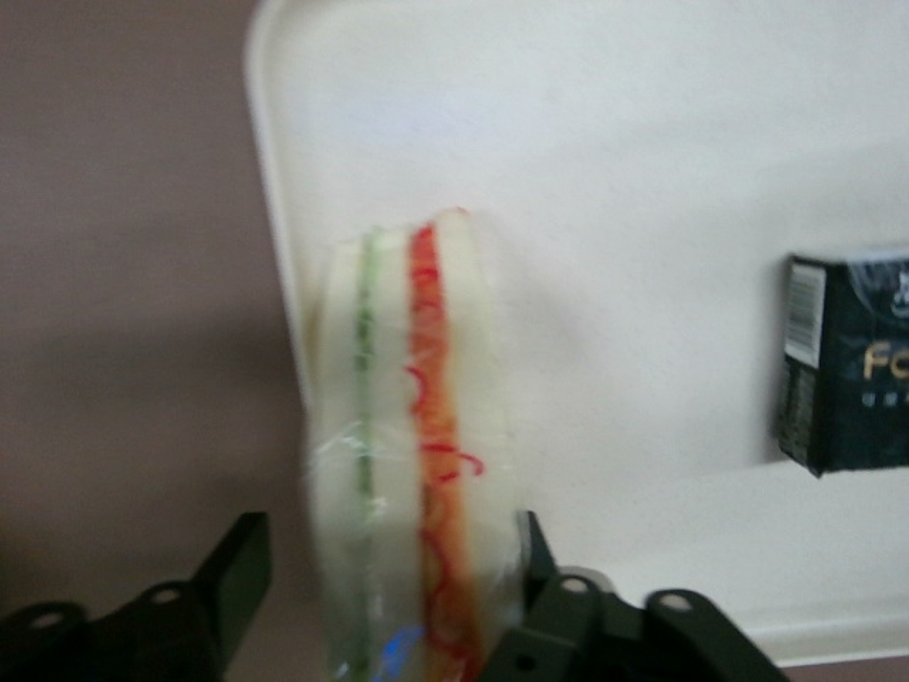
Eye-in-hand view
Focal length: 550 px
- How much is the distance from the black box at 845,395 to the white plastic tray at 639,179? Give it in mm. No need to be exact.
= 97
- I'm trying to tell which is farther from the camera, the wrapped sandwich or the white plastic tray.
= white plastic tray
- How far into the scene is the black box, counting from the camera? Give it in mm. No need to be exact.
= 177
